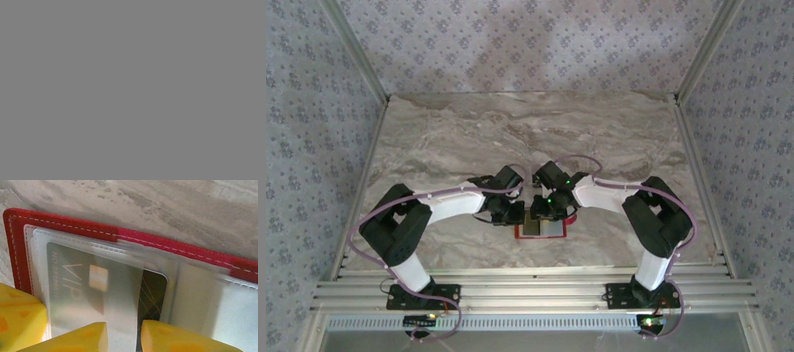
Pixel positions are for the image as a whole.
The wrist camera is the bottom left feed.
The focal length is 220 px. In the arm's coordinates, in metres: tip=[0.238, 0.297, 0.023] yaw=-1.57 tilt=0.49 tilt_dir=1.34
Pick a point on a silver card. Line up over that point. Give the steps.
Silver card: at (83, 286)
Where the gripper would land: (129, 326)
Error right in the picture ≈ -0.022 m
Error up in the picture ≈ 0.015 m
Picture right, in the arm's axes = (cos(yaw), sin(yaw)) = (cos(-1.57), sin(-1.57)) = (0.001, -1.000)
Picture up, in the arm's axes = (-sin(yaw), cos(yaw)) = (1.000, 0.001)
Move = error right * picture right + error up * picture up = -0.022 * (0.001, -1.000) + 0.015 * (1.000, 0.001) = (0.015, 0.022) m
Goal = tip + move = (0.238, 0.297) + (0.015, 0.022) = (0.253, 0.319) m
Length of the move = sqrt(0.015^2 + 0.022^2) = 0.027 m
Lined up before the move (within 0.02 m)? 0.027 >= 0.02, so no
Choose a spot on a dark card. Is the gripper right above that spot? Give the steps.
Dark card: at (154, 292)
Where the gripper would land: (129, 326)
Error right in the picture ≈ 0.011 m
Error up in the picture ≈ 0.019 m
Picture right, in the arm's axes = (cos(yaw), sin(yaw)) = (cos(-1.57), sin(-1.57)) = (0.001, -1.000)
Picture up, in the arm's axes = (-sin(yaw), cos(yaw)) = (1.000, 0.001)
Move = error right * picture right + error up * picture up = 0.011 * (0.001, -1.000) + 0.019 * (1.000, 0.001) = (0.019, -0.011) m
Goal = tip + move = (0.238, 0.297) + (0.019, -0.011) = (0.257, 0.286) m
Length of the move = sqrt(0.019^2 + (-0.011)^2) = 0.022 m
Lined up (within 0.02 m)? 0.022 >= 0.02, so no
